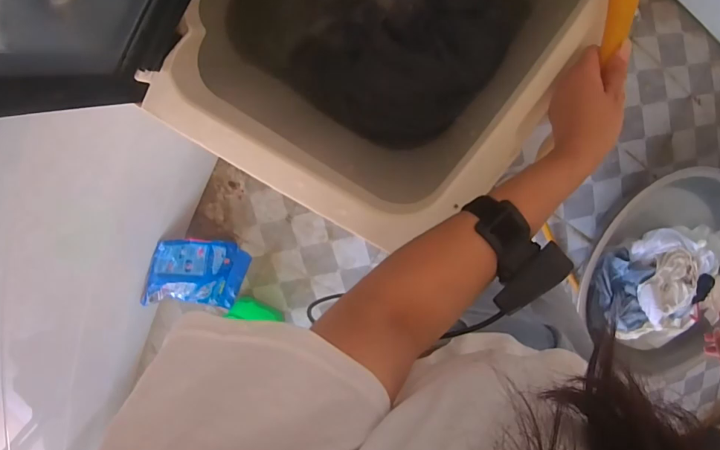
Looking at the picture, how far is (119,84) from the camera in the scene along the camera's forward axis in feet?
1.289

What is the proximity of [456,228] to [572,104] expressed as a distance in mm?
155

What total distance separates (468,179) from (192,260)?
108.5 cm

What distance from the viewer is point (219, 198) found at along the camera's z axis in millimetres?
1393

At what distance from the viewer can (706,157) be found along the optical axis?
1.189 meters

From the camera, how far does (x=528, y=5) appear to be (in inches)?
26.34

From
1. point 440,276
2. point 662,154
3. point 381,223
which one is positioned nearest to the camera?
point 440,276

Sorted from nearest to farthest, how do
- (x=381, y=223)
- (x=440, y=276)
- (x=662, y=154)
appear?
(x=440, y=276) → (x=381, y=223) → (x=662, y=154)

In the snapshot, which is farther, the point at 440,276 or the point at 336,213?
the point at 336,213

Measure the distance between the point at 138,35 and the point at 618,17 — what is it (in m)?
0.448

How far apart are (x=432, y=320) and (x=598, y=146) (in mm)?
202

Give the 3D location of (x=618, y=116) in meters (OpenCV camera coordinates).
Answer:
(0.228, -0.095, 0.349)

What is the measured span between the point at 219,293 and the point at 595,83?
1379mm

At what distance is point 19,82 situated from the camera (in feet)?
1.115

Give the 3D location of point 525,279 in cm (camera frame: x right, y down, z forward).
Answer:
(13.3, 4.5, 35.1)

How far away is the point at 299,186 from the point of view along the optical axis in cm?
43.7

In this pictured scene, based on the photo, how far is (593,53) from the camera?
369mm

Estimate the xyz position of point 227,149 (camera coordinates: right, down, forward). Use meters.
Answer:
(-0.128, -0.073, 0.426)

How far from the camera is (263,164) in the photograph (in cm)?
43.1

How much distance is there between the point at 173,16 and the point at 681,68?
4.605 ft

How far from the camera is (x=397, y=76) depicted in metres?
0.716

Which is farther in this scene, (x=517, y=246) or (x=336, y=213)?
(x=336, y=213)
